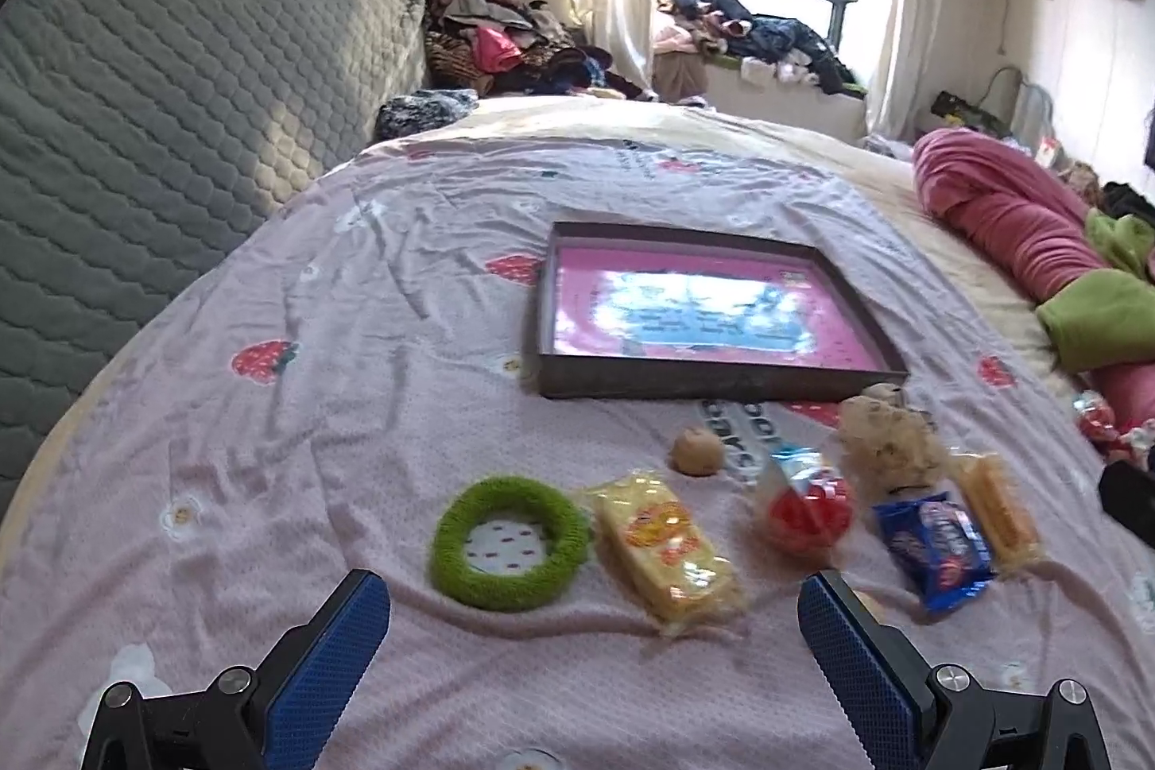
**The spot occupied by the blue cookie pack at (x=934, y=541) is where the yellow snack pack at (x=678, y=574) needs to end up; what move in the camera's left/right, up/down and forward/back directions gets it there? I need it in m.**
0.157 m to the right, 0.003 m up, 0.008 m forward

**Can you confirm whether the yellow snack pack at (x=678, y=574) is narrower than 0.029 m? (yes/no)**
No

